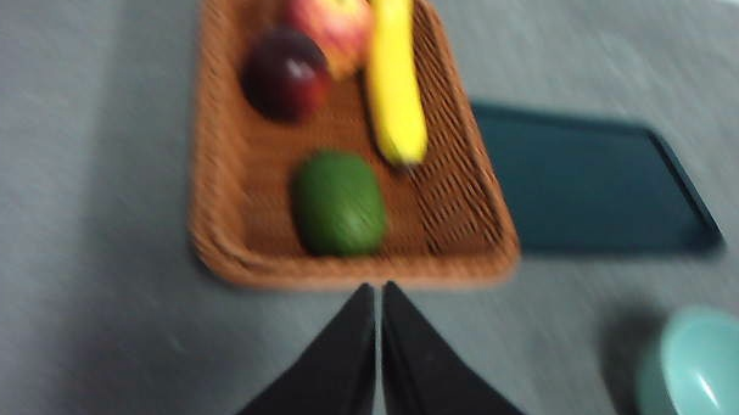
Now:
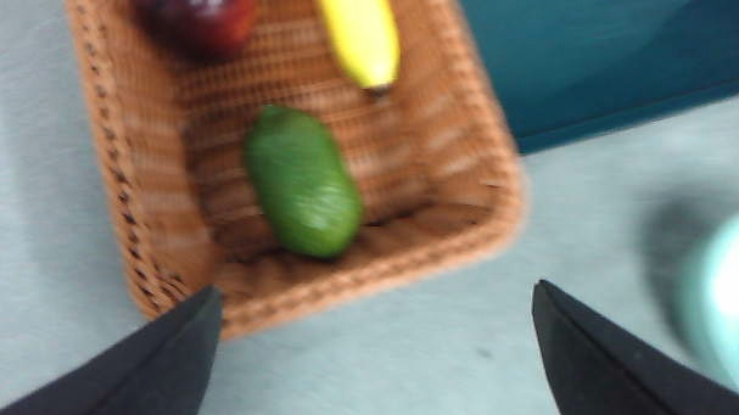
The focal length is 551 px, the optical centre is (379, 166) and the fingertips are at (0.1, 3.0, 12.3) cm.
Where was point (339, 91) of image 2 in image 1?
[374, 164]
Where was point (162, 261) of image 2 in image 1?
[226, 216]
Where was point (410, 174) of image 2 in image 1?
[420, 234]
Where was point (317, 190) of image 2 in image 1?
[360, 198]
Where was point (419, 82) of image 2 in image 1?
[436, 170]
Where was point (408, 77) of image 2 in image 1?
[428, 165]
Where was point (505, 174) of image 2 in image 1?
[503, 228]
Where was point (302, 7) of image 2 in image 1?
[354, 111]
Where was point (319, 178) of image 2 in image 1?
[363, 192]
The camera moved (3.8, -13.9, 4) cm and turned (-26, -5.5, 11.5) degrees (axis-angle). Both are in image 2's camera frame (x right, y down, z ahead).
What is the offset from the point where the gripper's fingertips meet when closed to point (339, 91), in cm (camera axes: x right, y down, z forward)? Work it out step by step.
In image 1: (374, 164)
Lens distortion: small
With the camera's turn undone = (374, 164) rotated by (26, 5.5, -11.5) degrees = (402, -109)
Parallax in y = -109 − 91 = -200 px
Pixels from centre = -109 − 166 = -275 px
Depth = (focal length × move down − pixels from centre × move ahead) ÷ parallax = (551 × (-13.9) − (-275) × 4) ÷ (-200) = (-7658.9 − (-1100)) ÷ (-200) = -6558.9 ÷ (-200) = 32.8 cm
Right of the camera = (x − centre x) × depth ÷ focal length = (339 − 379) × 32.8 ÷ 551 = -2.4 cm
Down from the camera = (y − centre y) × depth ÷ focal length = (91 − 166) × 32.8 ÷ 551 = -4.5 cm
Offset = (right, down, depth) − fingertips = (-2.4, -4.5, 32.8) − (0.1, 3.0, 12.3) = (-2.5, -7.5, 20.5) cm
Is that point where the fingertips would close? no
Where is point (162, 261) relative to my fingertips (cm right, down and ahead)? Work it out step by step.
In image 1: (226, 216)
Lens distortion: small
With the camera's turn undone = (226, 216) rotated by (26, 5.5, -11.5) degrees = (263, -14)
Parallax in y = -14 − 261 = -275 px
Pixels from centre = -14 − 166 = -180 px
Depth = (focal length × move down − pixels from centre × move ahead) ÷ parallax = (551 × (-13.9) − (-180) × 4) ÷ (-275) = (-7658.9 − (-720)) ÷ (-275) = -6938.9 ÷ (-275) = 25.2 cm
Right of the camera = (x − centre x) × depth ÷ focal length = (162 − 379) × 25.2 ÷ 551 = -9.9 cm
Down from the camera = (y − centre y) × depth ÷ focal length = (261 − 166) × 25.2 ÷ 551 = 4.3 cm
Offset = (right, down, depth) − fingertips = (-9.9, 4.3, 25.2) − (0.1, 3.0, 12.3) = (-10.0, 1.3, 12.9) cm
Is that point where the fingertips would close? no
